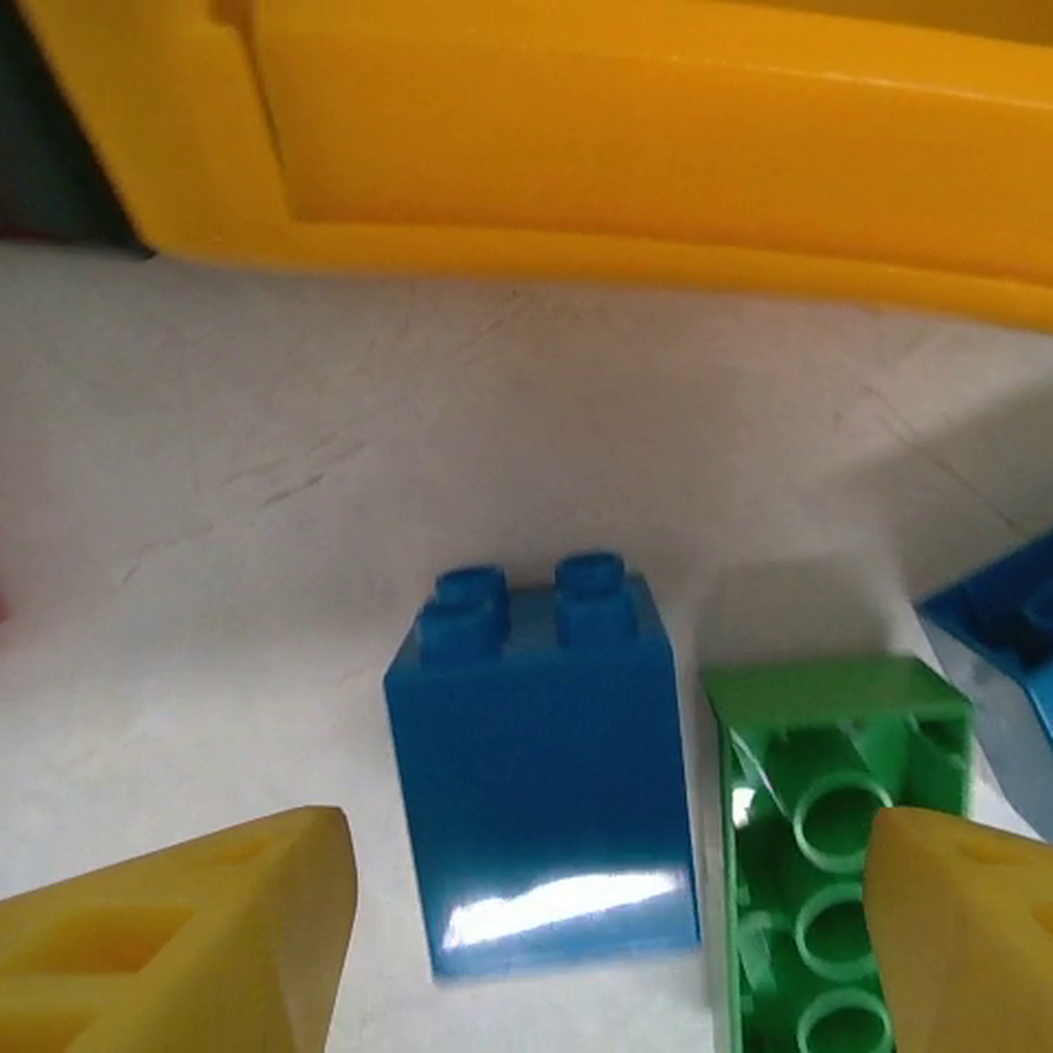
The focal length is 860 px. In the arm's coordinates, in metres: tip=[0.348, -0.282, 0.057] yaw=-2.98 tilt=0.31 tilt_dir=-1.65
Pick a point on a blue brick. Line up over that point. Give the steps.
Blue brick: pixel (540, 768)
Going straight down, the gripper lands at: (608, 840)
Gap right in the picture ≈ -0.007 m
Gap up in the picture ≈ 0.008 m
Picture right, in the arm's axes = (cos(yaw), sin(yaw)) = (cos(-2.98), sin(-2.98)) = (-0.987, -0.161)
Picture up, in the arm's axes = (-sin(yaw), cos(yaw)) = (0.161, -0.987)
Move = gap right × picture right + gap up × picture up = -0.007 × (-0.987, -0.161) + 0.008 × (0.161, -0.987) = (0.008, -0.007) m
New position = tip + move = (0.348, -0.282) + (0.008, -0.007) = (0.356, -0.289) m
Distance to move = √(0.008² + (-0.007)²) = 0.011 m
Already lined up (within 0.02 m)? 0.011 < 0.02, so yes
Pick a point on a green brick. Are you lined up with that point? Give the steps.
Green brick: pixel (825, 856)
Going straight down, the gripper lands at: (608, 840)
Gap right in the picture ≈ 0.029 m
Gap up in the picture ≈ -0.010 m
Picture right, in the arm's axes = (cos(yaw), sin(yaw)) = (cos(-2.98), sin(-2.98)) = (-0.987, -0.161)
Picture up, in the arm's axes = (-sin(yaw), cos(yaw)) = (0.161, -0.987)
Move = gap right × picture right + gap up × picture up = 0.029 × (-0.987, -0.161) + (-0.010) × (0.161, -0.987) = (-0.030, 0.005) m
New position = tip + move = (0.348, -0.282) + (-0.030, 0.005) = (0.318, -0.277) m
Distance to move = √((-0.030)² + 0.005²) = 0.030 m
Lined up (within 0.02 m)? 0.030 ≥ 0.02, so no
